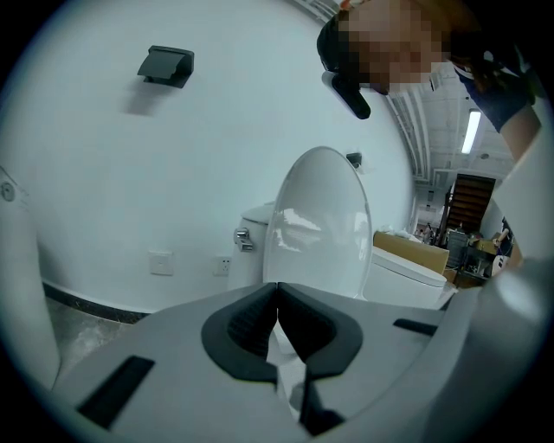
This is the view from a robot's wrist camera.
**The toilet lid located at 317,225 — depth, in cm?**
That's 28.7 centimetres.

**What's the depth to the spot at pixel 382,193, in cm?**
About 123.8 centimetres.

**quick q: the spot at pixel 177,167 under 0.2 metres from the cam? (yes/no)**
No.

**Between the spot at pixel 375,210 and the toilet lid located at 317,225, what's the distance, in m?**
Approximately 1.302 metres.

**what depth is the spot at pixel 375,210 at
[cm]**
About 118.1 centimetres.

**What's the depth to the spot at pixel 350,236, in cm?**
I'd say 34.6 centimetres.

